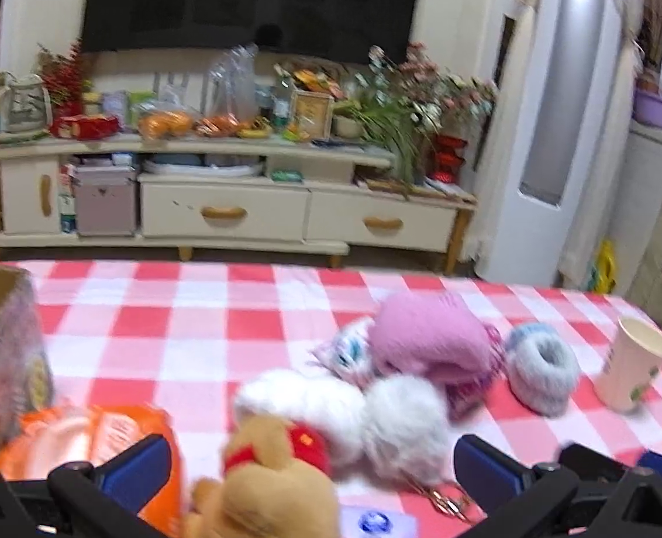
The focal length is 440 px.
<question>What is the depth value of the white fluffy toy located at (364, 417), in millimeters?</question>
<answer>258 mm</answer>
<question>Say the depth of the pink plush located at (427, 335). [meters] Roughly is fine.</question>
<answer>0.29 m</answer>
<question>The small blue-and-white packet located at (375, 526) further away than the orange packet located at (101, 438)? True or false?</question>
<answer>true</answer>
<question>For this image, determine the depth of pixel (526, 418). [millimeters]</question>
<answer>334 mm</answer>
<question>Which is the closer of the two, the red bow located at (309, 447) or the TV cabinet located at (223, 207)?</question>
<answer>the red bow</answer>
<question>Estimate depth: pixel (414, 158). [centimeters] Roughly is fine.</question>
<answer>148 cm</answer>
